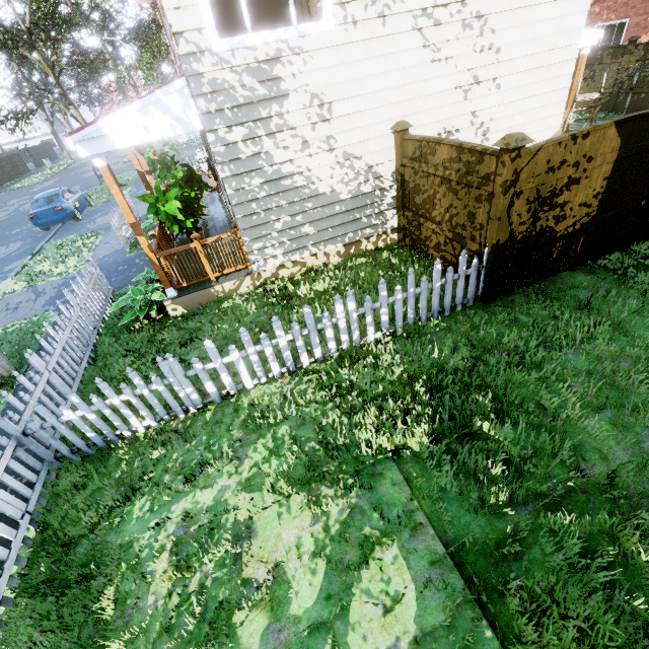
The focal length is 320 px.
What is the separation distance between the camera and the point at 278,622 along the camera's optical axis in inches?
110

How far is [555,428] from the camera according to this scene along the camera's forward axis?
12.2 ft

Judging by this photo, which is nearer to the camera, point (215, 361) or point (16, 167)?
point (215, 361)

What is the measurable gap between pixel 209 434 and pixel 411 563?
2.87 metres

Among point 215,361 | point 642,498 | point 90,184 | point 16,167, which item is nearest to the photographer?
point 642,498

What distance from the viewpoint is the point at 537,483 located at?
334 centimetres

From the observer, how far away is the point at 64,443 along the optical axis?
15.6 ft

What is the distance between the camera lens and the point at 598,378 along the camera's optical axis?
161 inches

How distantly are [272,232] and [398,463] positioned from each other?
5077 mm

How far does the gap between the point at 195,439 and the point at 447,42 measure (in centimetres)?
807

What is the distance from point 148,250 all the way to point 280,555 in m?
5.69

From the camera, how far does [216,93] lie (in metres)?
5.27

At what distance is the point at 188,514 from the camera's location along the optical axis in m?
3.66

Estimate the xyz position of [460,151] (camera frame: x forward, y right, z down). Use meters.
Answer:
(5.05, 2.12, -2.69)

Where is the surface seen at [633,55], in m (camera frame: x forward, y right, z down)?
(12.58, 11.97, -10.44)

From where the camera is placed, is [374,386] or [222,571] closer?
[222,571]

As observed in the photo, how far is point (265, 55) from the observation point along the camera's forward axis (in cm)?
520

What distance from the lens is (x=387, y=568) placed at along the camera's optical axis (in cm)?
294

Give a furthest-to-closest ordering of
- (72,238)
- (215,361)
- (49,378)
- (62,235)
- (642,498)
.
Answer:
(62,235) > (72,238) > (49,378) > (215,361) > (642,498)

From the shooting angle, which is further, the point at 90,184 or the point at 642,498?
the point at 90,184

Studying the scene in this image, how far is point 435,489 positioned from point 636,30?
95.4 ft

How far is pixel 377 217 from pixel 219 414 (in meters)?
5.41

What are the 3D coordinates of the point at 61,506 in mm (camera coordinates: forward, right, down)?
(4082, -3310, 2290)
